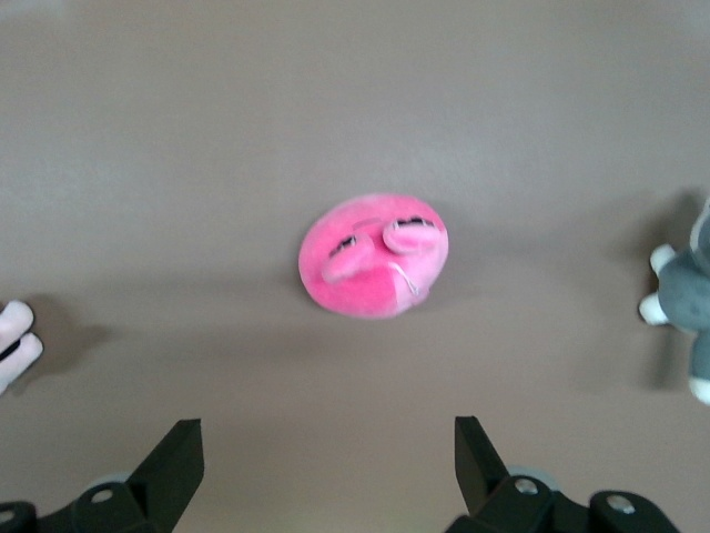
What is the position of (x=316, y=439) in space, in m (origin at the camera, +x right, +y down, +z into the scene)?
(-0.063, 0.262, 0.656)

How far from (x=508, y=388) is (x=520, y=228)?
9.37 inches

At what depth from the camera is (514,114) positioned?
0.588m

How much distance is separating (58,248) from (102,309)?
0.109 m

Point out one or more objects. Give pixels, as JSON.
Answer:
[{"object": "pink toy", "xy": [374, 257]}]

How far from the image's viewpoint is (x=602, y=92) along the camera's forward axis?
1.907 ft

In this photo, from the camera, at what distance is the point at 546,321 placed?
2.050ft

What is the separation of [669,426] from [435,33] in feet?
2.194

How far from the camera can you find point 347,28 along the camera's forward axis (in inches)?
22.74

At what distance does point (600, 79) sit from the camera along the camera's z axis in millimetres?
579

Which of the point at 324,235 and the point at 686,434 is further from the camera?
the point at 686,434

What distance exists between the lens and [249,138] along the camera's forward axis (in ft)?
1.966

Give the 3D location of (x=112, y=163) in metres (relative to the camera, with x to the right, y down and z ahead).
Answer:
(-0.350, -0.149, 0.608)

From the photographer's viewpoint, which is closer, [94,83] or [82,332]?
[94,83]

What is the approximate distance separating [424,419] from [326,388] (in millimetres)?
155

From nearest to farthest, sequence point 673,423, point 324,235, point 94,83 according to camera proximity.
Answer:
point 324,235
point 94,83
point 673,423

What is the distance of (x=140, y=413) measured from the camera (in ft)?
2.154

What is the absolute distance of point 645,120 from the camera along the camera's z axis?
58.5 cm
